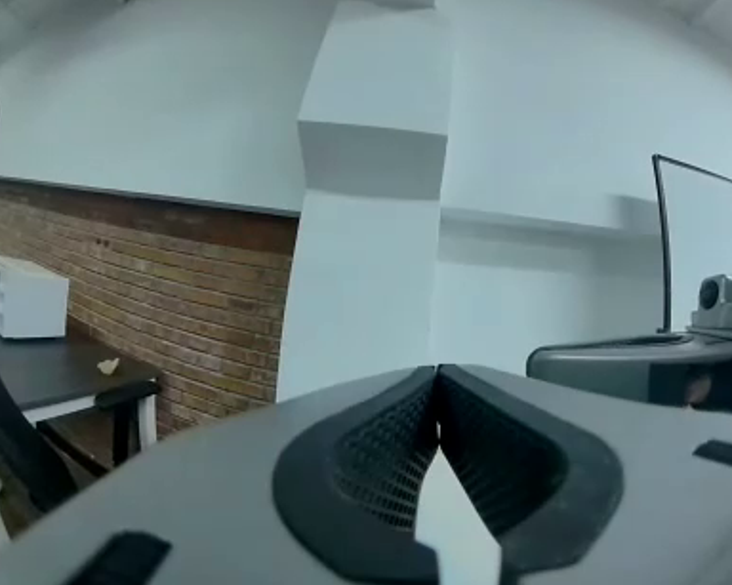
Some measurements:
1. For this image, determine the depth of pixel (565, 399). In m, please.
0.075 metres
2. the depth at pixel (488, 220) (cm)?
87.9 centimetres
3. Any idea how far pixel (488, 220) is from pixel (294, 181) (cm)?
66.6 centimetres
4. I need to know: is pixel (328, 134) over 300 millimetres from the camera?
yes
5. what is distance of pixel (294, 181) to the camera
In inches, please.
35.9 inches
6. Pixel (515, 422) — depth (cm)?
7.1 centimetres
